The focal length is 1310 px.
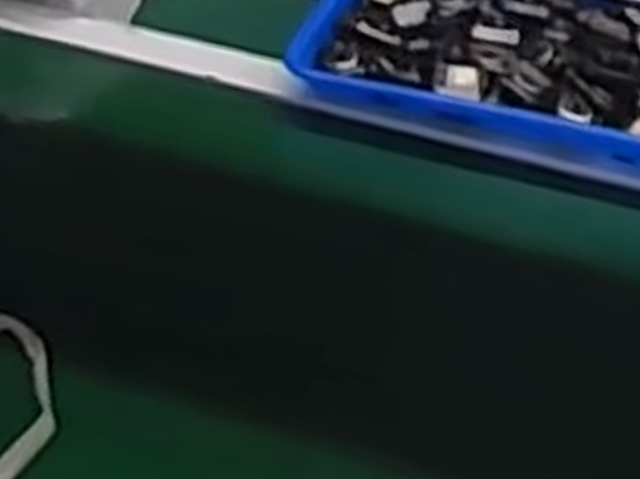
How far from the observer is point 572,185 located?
91.6 cm

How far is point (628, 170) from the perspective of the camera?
907mm

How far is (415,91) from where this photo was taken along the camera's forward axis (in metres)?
0.924

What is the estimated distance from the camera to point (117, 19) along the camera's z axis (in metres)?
1.033

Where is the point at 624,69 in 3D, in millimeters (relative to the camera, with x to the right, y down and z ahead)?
(218, -123, 936)

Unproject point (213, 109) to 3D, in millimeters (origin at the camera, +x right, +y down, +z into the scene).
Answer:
(-83, -101, 1009)

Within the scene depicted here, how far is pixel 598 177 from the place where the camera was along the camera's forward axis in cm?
91.1

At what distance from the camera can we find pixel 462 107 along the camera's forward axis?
908 millimetres

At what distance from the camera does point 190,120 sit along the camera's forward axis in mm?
1027

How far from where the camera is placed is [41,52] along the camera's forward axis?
41.93 inches

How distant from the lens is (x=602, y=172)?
0.911m

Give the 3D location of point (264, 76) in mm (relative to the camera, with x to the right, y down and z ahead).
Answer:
(-40, -119, 953)
